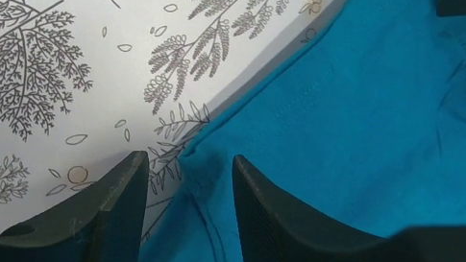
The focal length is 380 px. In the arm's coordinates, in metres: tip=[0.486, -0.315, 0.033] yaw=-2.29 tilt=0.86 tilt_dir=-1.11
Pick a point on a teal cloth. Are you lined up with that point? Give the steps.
Teal cloth: at (378, 126)
Going straight down, the gripper lands at: (184, 160)
Error right in the image ≈ 0.107 m
Error up in the image ≈ 0.009 m
Image right, in the arm's axes = (cos(yaw), sin(yaw)) = (cos(-2.29), sin(-2.29)) = (-0.659, -0.752)
Image up, in the arm's axes = (-sin(yaw), cos(yaw)) = (0.752, -0.659)
Move = error right × image right + error up × image up = 0.107 × (-0.659, -0.752) + 0.009 × (0.752, -0.659) = (-0.064, -0.086) m
New position = tip + move = (0.486, -0.315) + (-0.064, -0.086) = (0.422, -0.401) m
Distance to move = √((-0.064)² + (-0.086)²) = 0.107 m
Lined up (within 0.02 m)? 0.107 ≥ 0.02, so no
